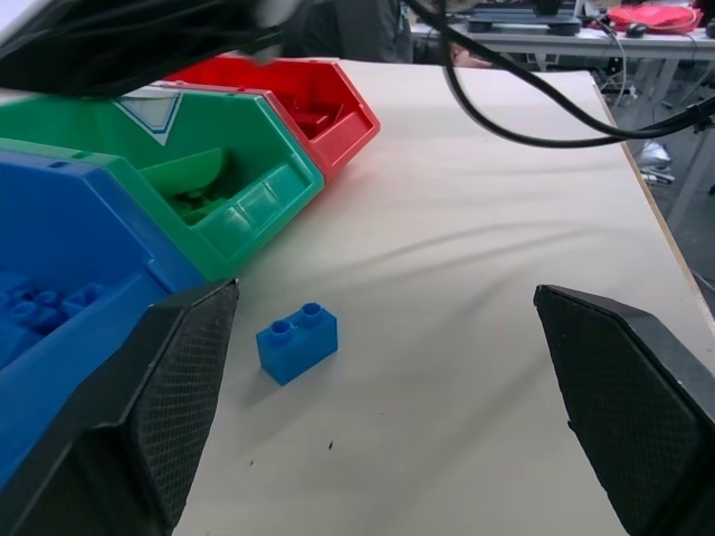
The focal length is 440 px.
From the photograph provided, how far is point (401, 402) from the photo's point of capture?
0.17 metres

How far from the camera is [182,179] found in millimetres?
244

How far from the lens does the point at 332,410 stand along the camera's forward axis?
16.8 centimetres

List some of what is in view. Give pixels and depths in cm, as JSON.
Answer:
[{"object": "green bin", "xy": [240, 166], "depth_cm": 27.4}]

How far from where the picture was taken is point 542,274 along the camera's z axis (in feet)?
0.79

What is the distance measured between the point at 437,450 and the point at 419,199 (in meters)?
0.20

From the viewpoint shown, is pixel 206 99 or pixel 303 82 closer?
pixel 206 99

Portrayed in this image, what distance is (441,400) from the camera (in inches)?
6.71

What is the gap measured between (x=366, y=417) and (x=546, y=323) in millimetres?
87

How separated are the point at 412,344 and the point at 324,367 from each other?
0.04 meters

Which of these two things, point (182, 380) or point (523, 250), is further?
point (523, 250)

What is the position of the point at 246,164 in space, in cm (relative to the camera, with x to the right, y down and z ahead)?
(-6.8, -6.5, 27.2)

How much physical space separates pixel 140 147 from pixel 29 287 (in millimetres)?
132

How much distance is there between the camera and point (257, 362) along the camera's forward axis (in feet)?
0.62

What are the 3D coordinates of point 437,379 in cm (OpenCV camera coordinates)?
(3.3, 4.5, 18.0)

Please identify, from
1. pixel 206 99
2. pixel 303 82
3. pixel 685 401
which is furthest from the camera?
pixel 303 82

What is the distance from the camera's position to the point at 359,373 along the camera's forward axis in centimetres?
18.4

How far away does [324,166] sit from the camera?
0.28m
